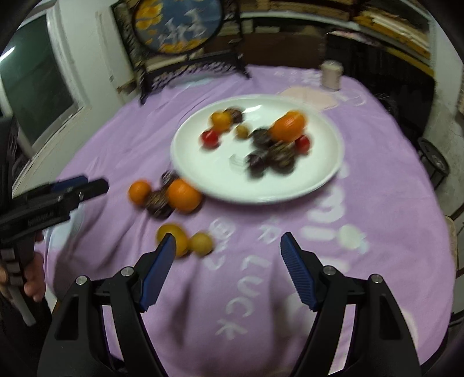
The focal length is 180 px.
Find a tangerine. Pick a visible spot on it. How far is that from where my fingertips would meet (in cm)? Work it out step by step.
Where the fingertips would meet: pixel (231, 238), depth ≈ 12.9 cm
Tangerine: pixel (182, 197), depth ≈ 19.1 cm
Ahead = object depth - fingertip depth = 19.1 - 12.9 = 6.2 cm
Right of the fingertips ≈ -5.2 cm
Down from the fingertips ≈ -2.8 cm
Total distance = sqrt(ahead^2 + right^2 + down^2) = sqrt(6.2^2 + (-5.2)^2 + (-2.8)^2) = 8.6 cm
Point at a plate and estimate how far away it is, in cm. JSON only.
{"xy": [211, 172], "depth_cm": 24.4}
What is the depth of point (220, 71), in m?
0.545
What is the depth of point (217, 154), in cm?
26.6
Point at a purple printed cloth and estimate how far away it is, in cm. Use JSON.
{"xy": [229, 313], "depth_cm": 13.7}
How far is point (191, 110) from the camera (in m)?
0.383
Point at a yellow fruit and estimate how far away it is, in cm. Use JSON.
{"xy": [200, 244], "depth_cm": 16.9}
